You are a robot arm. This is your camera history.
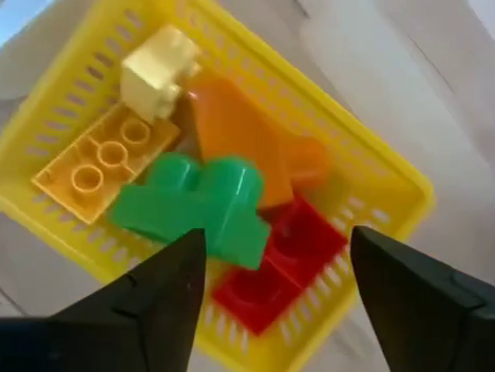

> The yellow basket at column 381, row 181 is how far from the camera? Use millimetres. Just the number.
159
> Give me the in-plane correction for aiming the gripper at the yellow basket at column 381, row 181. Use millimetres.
48 to the right and 3 up
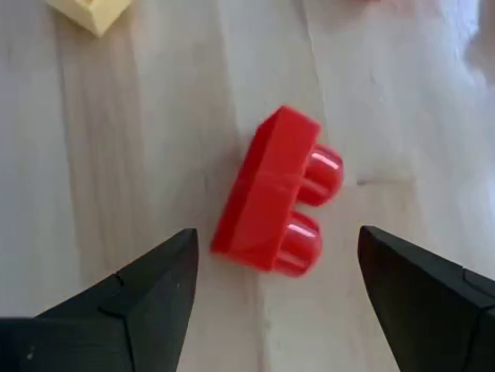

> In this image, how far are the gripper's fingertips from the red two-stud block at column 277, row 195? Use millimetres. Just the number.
26
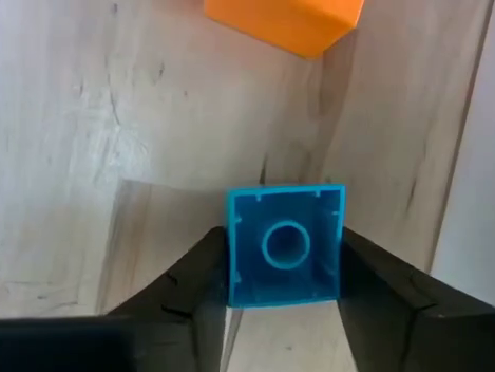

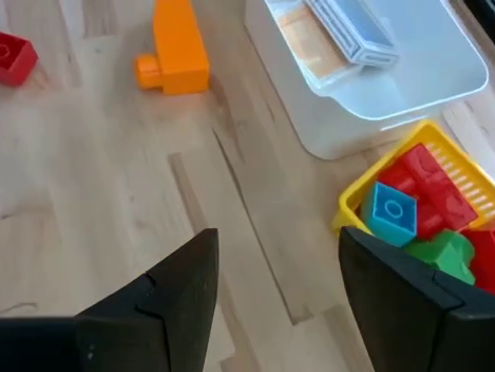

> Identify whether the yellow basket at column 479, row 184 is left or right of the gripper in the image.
right
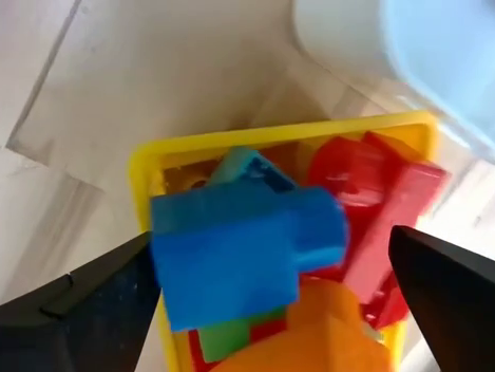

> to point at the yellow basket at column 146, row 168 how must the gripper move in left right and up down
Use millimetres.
43 to the left and 24 up
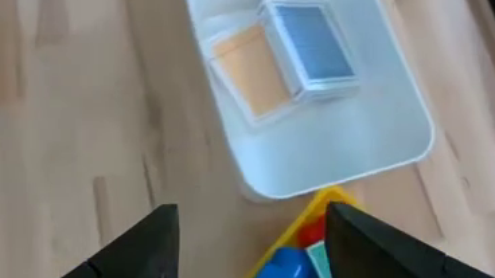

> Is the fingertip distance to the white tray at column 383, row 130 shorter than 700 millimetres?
Yes.
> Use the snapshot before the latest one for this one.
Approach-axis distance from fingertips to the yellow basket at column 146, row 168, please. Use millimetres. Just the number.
5
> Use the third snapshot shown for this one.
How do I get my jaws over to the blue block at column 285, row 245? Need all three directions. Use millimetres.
1 to the left, 5 up and 8 back
